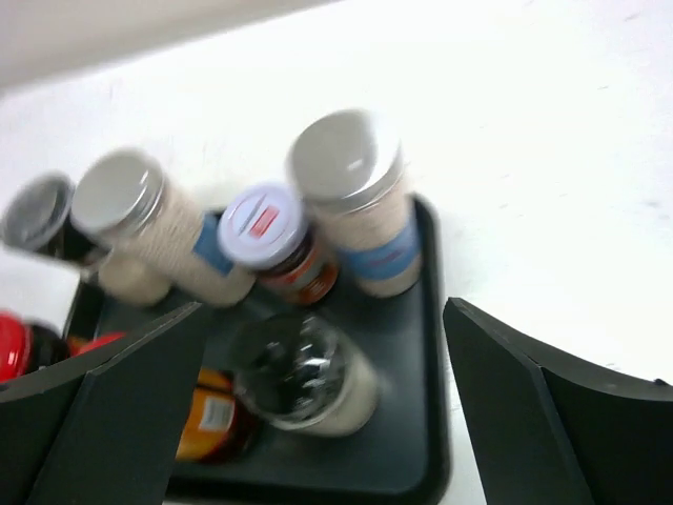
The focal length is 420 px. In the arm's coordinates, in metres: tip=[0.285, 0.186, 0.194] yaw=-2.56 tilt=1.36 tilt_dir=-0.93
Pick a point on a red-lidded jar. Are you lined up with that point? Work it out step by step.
Red-lidded jar: pixel (32, 347)
Going straight down, the gripper lands at: (401, 391)
Error right in the image ≈ -0.203 m
Error up in the image ≈ 0.016 m
Image right, in the arm's axes = (cos(yaw), sin(yaw)) = (cos(-2.56), sin(-2.56)) = (-0.836, -0.549)
Image up, in the arm's axes = (-sin(yaw), cos(yaw)) = (0.549, -0.836)
Move = error right · image right + error up · image up = -0.203 · (-0.836, -0.549) + 0.016 · (0.549, -0.836) = (0.178, 0.098) m
New position = tip + move = (0.285, 0.186) + (0.178, 0.098) = (0.463, 0.284) m
Length of the move = √(0.178² + 0.098²) = 0.203 m
Lined up (within 0.02 m)? 0.203 ≥ 0.02, so no
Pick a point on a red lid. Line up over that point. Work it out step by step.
Red lid: pixel (15, 334)
Going straight down, the gripper lands at: (401, 391)
Error right in the image ≈ -0.209 m
Error up in the image ≈ 0.024 m
Image right, in the arm's axes = (cos(yaw), sin(yaw)) = (cos(-2.56), sin(-2.56)) = (-0.836, -0.549)
Image up, in the arm's axes = (-sin(yaw), cos(yaw)) = (0.549, -0.836)
Move = error right · image right + error up · image up = -0.209 · (-0.836, -0.549) + 0.024 · (0.549, -0.836) = (0.188, 0.095) m
New position = tip + move = (0.285, 0.186) + (0.188, 0.095) = (0.473, 0.281) m
Length of the move = √(0.188² + 0.095²) = 0.211 m
Already lined up (within 0.02 m)? 0.211 ≥ 0.02, so no
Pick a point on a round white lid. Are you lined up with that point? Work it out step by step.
Round white lid: pixel (263, 226)
Going straight down, the gripper lands at: (401, 391)
Error right in the image ≈ -0.069 m
Error up in the image ≈ 0.096 m
Image right, in the arm's axes = (cos(yaw), sin(yaw)) = (cos(-2.56), sin(-2.56)) = (-0.836, -0.549)
Image up, in the arm's axes = (-sin(yaw), cos(yaw)) = (0.549, -0.836)
Move = error right · image right + error up · image up = -0.069 · (-0.836, -0.549) + 0.096 · (0.549, -0.836) = (0.110, -0.042) m
New position = tip + move = (0.285, 0.186) + (0.110, -0.042) = (0.395, 0.144) m
Length of the move = √(0.110² + (-0.042)²) = 0.118 m
Lined up (within 0.02 m)? 0.118 ≥ 0.02, so no
